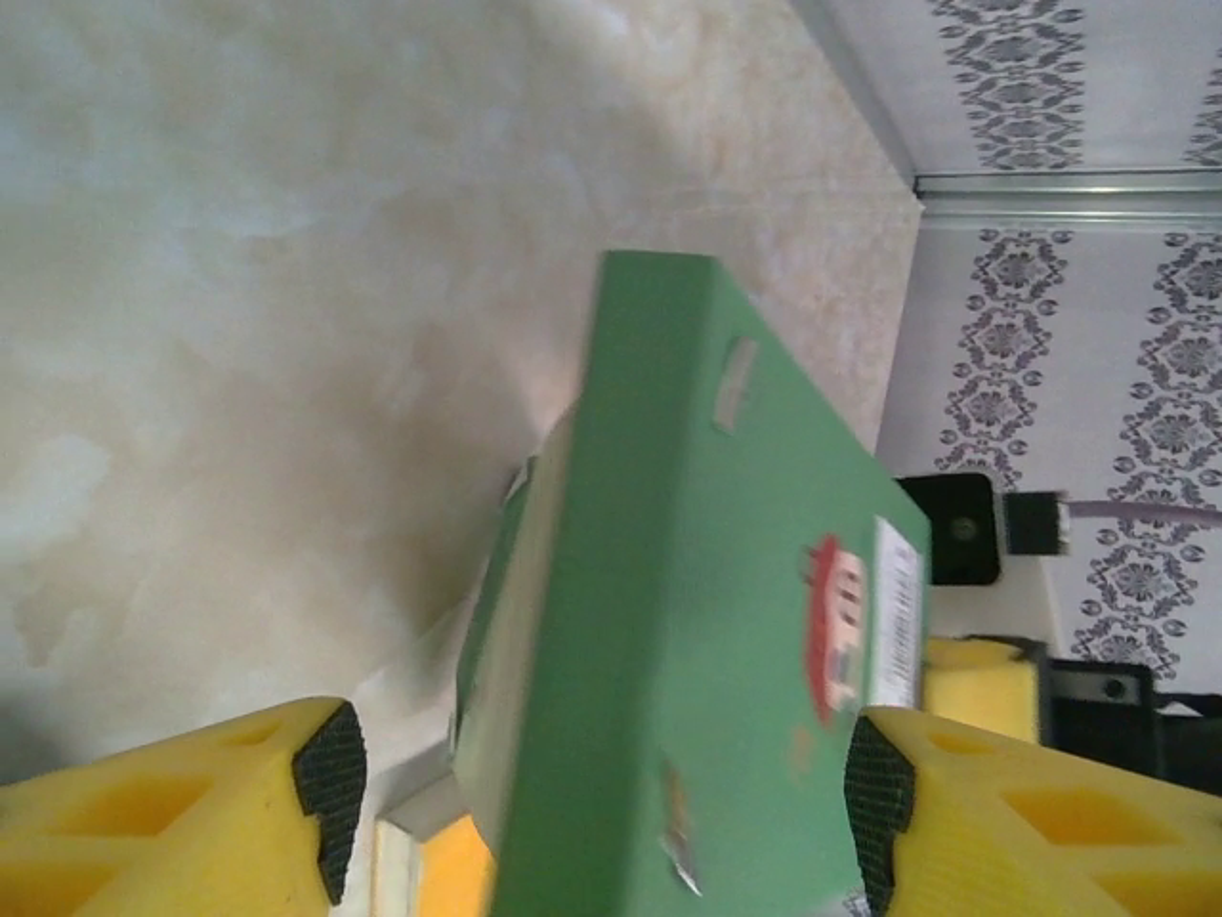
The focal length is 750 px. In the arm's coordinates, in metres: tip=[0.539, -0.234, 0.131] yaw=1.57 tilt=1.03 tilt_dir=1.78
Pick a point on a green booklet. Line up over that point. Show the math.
Green booklet: pixel (707, 631)
Where the gripper would land: (604, 739)
Gap right in the picture: about 0.016 m
Gap up in the picture: about 0.009 m
Picture right, in the arm's axes = (cos(yaw), sin(yaw)) = (cos(1.57), sin(1.57)) = (0.001, 1.000)
Picture up, in the arm's axes = (-sin(yaw), cos(yaw)) = (-1.000, 0.001)
Move = gap right * picture right + gap up * picture up = 0.016 * (0.001, 1.000) + 0.009 * (-1.000, 0.001) = (-0.009, 0.016) m
Goal = tip + move = (0.539, -0.234) + (-0.009, 0.016) = (0.530, -0.218) m
Length of the move = sqrt((-0.009)^2 + 0.016^2) = 0.018 m
Lined up before the move (within 0.02 m)? 0.018 < 0.02, so yes
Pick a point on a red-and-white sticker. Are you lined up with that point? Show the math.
Red-and-white sticker: pixel (850, 621)
Where the gripper would land: (604, 739)
Gap right in the picture: about 0.072 m
Gap up in the picture: about -0.012 m (as if seen from straight overhead; perspective puts the point's pixel above the landing spot)
Picture right, in the arm's axes = (cos(yaw), sin(yaw)) = (cos(1.57), sin(1.57)) = (0.001, 1.000)
Picture up, in the arm's axes = (-sin(yaw), cos(yaw)) = (-1.000, 0.001)
Move = gap right * picture right + gap up * picture up = 0.072 * (0.001, 1.000) + (-0.012) * (-1.000, 0.001) = (0.012, 0.072) m
Goal = tip + move = (0.539, -0.234) + (0.012, 0.072) = (0.551, -0.162) m
Length of the move = sqrt(0.012^2 + 0.072^2) = 0.073 m
Lined up (within 0.02 m)? 0.073 >= 0.02, so no
